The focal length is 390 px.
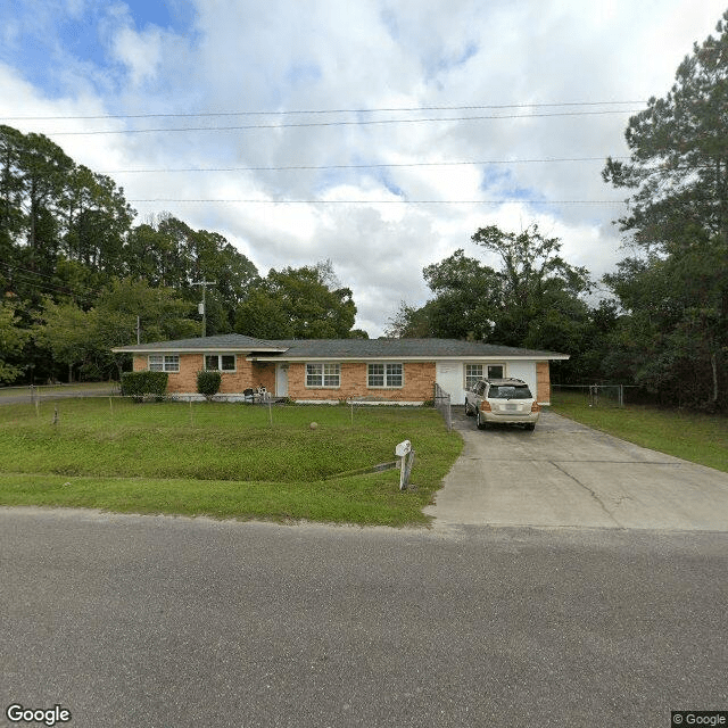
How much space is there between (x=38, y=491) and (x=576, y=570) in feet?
25.7

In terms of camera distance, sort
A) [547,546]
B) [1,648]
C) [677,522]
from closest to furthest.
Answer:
[1,648], [547,546], [677,522]

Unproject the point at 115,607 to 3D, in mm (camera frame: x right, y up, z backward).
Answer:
(-1951, -1915, -3055)

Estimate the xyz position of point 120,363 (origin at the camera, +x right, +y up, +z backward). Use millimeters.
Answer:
(-14880, 35, -23734)

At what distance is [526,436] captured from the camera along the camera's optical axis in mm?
11703

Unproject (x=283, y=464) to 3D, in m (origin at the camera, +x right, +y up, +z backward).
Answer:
(-1.83, -2.29, -8.87)

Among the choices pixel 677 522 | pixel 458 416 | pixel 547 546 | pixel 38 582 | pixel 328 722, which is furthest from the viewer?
pixel 458 416

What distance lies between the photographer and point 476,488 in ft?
21.4

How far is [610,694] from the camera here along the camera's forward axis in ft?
7.24

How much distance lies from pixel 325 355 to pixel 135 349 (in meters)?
9.82

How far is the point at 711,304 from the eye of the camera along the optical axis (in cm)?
1714

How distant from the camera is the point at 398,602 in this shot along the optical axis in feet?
10.3

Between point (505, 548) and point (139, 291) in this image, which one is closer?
point (505, 548)

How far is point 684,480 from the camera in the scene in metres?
6.87

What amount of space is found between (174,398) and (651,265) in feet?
88.5

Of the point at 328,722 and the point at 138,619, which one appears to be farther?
the point at 138,619

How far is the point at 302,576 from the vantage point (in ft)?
11.6

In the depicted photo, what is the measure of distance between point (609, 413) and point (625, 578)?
51.8ft

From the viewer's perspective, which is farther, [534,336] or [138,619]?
[534,336]

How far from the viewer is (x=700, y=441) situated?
10.9 m

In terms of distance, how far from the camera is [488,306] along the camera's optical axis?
102 ft

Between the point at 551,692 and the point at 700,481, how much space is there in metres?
6.62

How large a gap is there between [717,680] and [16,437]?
50.9ft
